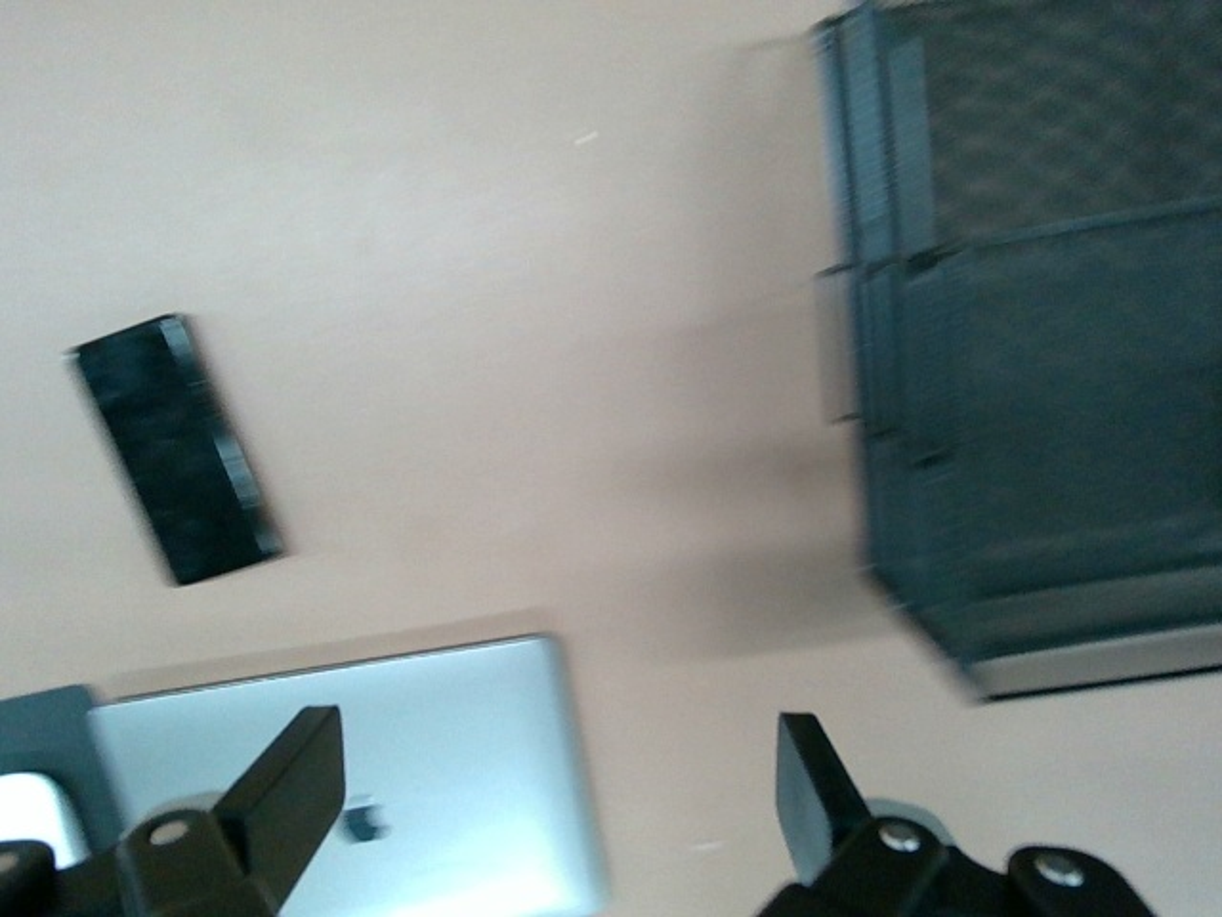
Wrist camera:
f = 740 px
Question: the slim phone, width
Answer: 7.6 centimeters

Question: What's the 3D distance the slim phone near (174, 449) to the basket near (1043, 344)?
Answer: 53.2 centimeters

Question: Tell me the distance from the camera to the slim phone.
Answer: 45.0 centimeters

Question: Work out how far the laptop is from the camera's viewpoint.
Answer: 49.2 centimeters

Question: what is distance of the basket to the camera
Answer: 44.2 centimeters

